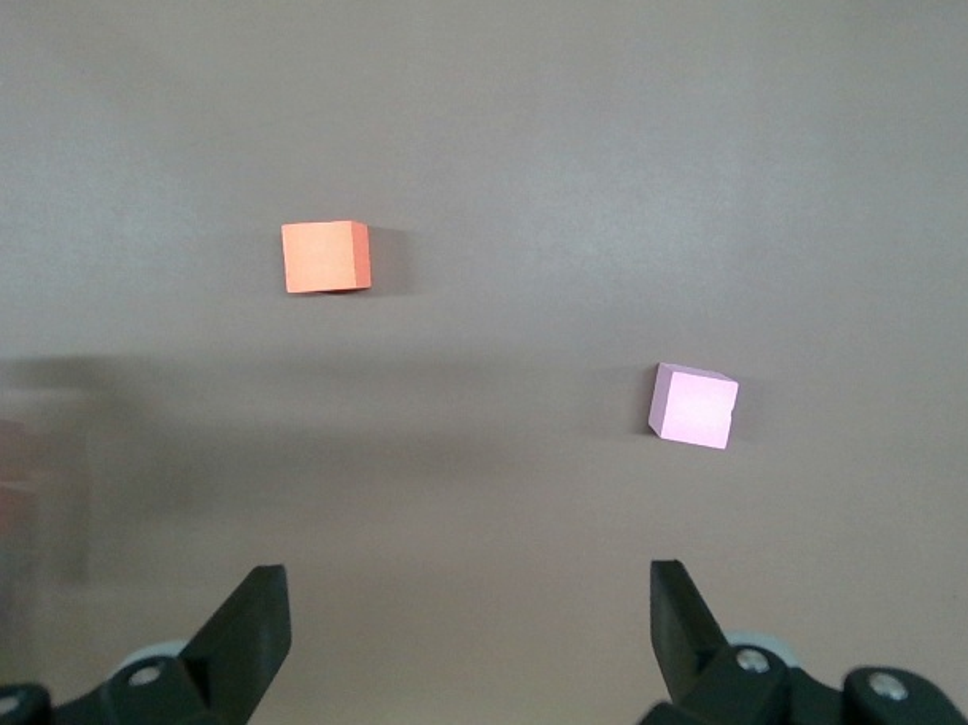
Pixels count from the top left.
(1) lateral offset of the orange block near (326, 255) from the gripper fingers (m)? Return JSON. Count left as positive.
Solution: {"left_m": 0.148}
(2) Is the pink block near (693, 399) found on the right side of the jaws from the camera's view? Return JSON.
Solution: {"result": true}
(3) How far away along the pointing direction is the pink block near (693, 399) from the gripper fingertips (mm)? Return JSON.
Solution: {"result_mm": 376}
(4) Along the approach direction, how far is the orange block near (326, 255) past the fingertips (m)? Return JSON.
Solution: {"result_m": 0.387}
